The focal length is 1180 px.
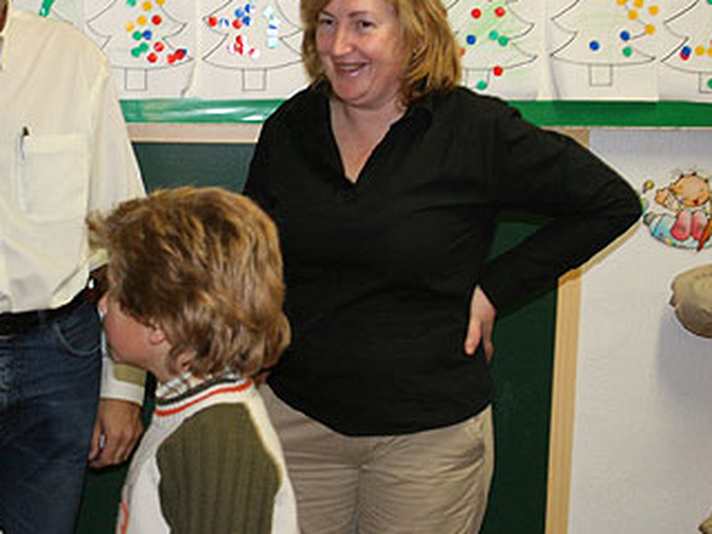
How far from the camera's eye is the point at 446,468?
2.07 m

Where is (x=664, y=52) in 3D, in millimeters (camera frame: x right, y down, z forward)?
(669, -468, 2716)

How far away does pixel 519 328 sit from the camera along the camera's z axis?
276 cm

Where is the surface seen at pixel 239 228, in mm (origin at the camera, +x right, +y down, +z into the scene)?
(-157, -53, 1587)

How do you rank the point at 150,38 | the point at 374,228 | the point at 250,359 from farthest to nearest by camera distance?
the point at 150,38, the point at 374,228, the point at 250,359

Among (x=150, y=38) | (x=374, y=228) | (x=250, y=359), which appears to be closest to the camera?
(x=250, y=359)

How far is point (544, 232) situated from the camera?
222cm

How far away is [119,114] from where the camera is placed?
232 cm

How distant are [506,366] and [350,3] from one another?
3.46 ft

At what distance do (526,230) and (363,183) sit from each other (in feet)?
2.60

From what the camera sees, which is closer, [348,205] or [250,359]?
[250,359]

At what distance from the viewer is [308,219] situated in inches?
80.2

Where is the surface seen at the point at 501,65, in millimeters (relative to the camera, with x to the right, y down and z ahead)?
(316, -441, 2678)

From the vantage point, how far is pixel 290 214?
6.75ft

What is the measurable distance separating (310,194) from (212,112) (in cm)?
66

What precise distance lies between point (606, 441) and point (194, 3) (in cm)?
138

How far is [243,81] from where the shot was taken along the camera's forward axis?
2.64 meters

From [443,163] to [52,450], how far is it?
2.97ft

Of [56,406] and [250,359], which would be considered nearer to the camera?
[250,359]

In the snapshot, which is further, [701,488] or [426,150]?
[701,488]

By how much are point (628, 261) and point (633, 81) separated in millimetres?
404

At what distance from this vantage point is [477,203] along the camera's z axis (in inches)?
82.2

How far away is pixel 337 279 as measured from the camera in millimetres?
2045
